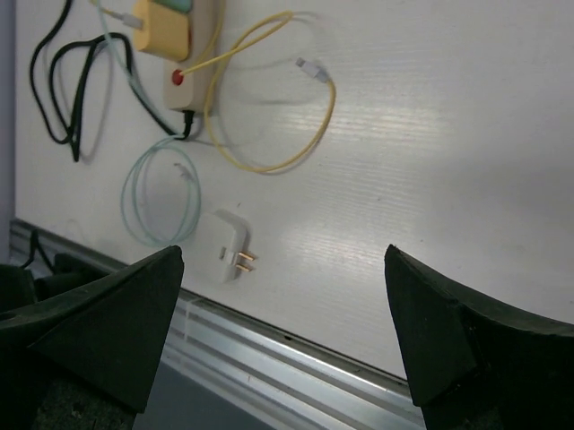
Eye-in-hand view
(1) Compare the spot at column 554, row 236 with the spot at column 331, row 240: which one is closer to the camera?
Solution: the spot at column 554, row 236
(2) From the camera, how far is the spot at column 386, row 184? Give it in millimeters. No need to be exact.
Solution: 274 mm
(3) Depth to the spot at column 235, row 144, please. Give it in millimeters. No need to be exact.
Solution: 356 mm
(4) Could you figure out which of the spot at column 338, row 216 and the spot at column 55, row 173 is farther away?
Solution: the spot at column 55, row 173
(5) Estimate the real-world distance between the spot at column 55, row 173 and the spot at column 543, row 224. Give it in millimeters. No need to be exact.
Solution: 654 mm
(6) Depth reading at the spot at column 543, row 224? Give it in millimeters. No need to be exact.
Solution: 220 mm
